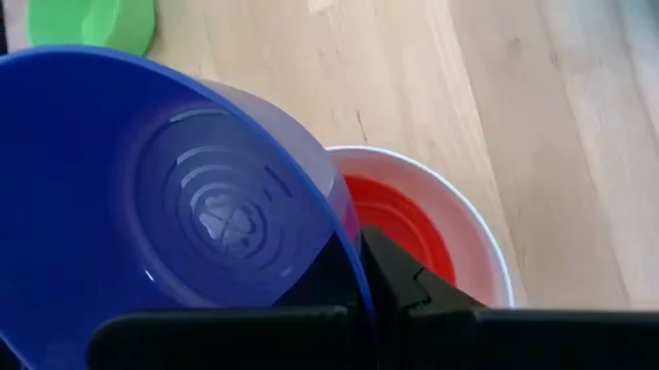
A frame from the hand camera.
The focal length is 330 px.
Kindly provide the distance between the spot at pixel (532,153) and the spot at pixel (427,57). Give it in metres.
~0.088 metres

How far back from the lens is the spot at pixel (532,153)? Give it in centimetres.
~19.4 centimetres

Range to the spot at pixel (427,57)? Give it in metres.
~0.217 metres

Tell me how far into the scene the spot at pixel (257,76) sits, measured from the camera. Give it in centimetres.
~26.3 centimetres

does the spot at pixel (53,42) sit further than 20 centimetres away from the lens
yes

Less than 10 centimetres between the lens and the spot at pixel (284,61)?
no

